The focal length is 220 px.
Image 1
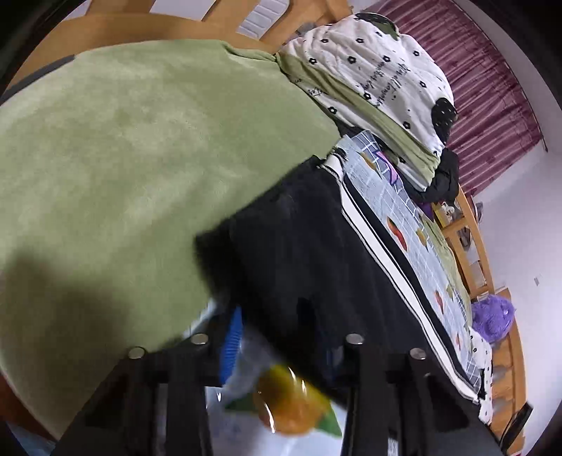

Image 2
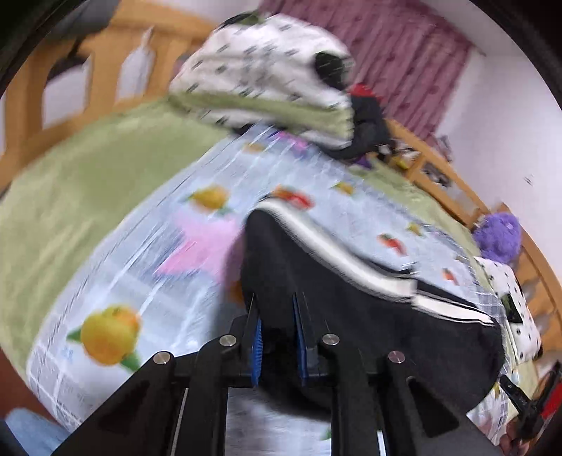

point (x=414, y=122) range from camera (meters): 1.818
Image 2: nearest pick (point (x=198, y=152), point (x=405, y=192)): point (x=198, y=152)
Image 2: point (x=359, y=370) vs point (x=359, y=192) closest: point (x=359, y=370)
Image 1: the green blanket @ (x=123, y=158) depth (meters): 0.097
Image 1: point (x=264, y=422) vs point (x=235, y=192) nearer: point (x=264, y=422)
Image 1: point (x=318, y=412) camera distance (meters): 0.101
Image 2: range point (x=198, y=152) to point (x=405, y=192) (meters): 0.879
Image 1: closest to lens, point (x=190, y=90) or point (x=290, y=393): point (x=290, y=393)
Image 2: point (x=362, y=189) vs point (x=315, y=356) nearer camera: point (x=315, y=356)
